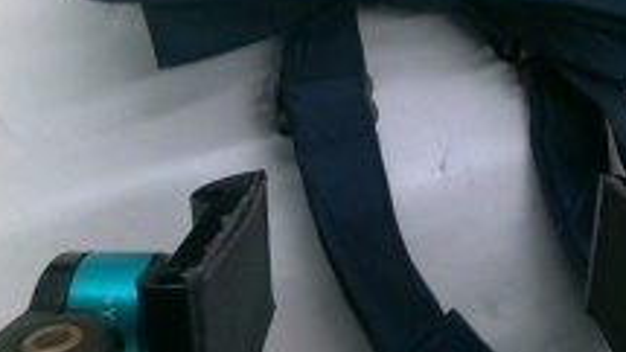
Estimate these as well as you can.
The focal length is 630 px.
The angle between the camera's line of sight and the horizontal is 79°.
